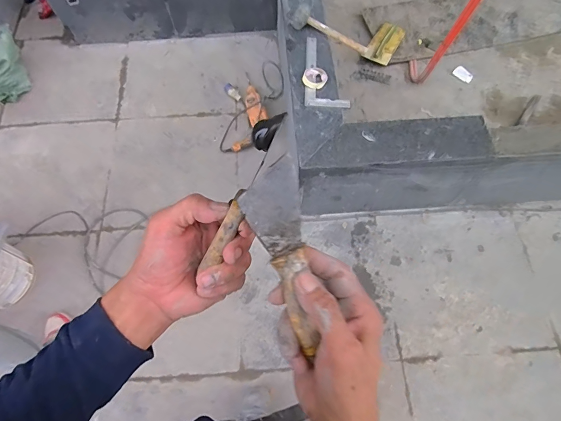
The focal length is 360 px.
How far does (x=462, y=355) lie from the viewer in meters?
1.387

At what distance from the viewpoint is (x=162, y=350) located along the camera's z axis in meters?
1.404

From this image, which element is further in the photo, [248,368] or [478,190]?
[478,190]

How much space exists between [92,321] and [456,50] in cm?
270.9

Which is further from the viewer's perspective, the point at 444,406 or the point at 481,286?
the point at 481,286

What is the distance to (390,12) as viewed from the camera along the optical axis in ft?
8.239

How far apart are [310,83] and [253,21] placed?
1.011 m

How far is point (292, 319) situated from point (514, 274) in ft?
5.353

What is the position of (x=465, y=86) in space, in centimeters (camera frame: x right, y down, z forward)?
(115.5, -77.3, 223.5)

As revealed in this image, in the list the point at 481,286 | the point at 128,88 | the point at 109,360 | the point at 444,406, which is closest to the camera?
the point at 109,360

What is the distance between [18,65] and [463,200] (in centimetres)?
238.7

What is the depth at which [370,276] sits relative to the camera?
5.033ft

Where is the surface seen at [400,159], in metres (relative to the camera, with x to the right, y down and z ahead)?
(0.420, -0.179, 1.253)

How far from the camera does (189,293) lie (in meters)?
0.330

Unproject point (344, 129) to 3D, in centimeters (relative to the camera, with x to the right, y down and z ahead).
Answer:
(23.7, -30.3, 133.3)

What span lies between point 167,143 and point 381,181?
110.2 centimetres

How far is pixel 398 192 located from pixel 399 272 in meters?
0.349

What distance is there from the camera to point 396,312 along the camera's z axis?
1482 mm

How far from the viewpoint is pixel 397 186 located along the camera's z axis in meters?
1.443

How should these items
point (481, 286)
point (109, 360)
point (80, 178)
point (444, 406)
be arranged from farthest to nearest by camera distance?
point (80, 178), point (481, 286), point (444, 406), point (109, 360)

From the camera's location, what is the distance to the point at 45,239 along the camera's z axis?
1.653m

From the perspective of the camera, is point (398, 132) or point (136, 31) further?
point (136, 31)

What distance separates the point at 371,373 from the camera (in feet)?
0.876
